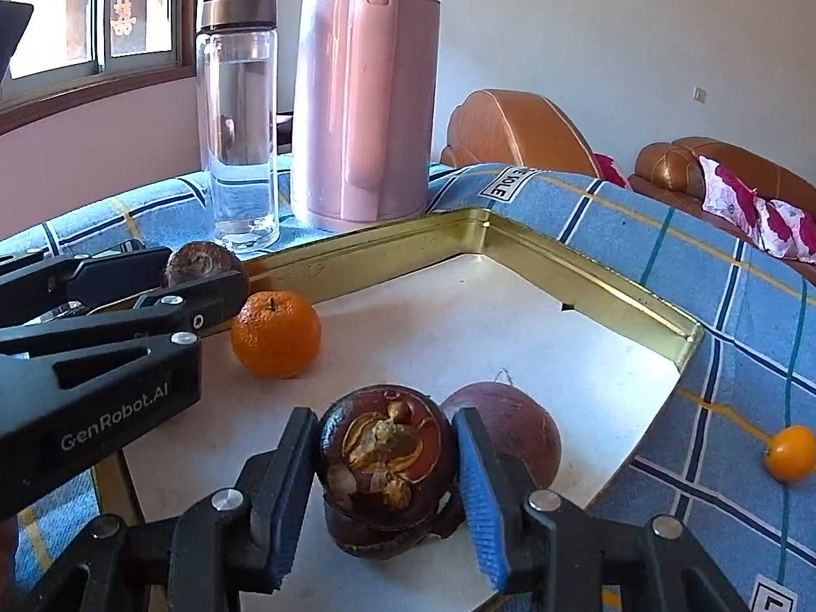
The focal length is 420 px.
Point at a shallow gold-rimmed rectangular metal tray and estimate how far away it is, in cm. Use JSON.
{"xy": [436, 303], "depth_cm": 27.4}
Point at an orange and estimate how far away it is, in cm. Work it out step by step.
Pixel: (275, 331)
Opposite edges: (231, 334), (321, 334)
Size in pixels = 321 - 231 = 90 px
Physical size ≈ 4.5 cm
Depth = focal length * physical size / size in pixels = 420 * 4.5 / 90 = 21.0 cm
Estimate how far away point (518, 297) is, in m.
0.283
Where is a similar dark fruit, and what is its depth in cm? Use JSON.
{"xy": [523, 431], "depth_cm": 13.4}
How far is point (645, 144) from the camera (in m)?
2.113
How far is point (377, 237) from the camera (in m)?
0.269
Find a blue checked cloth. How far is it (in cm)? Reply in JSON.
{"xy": [734, 384], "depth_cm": 21.3}
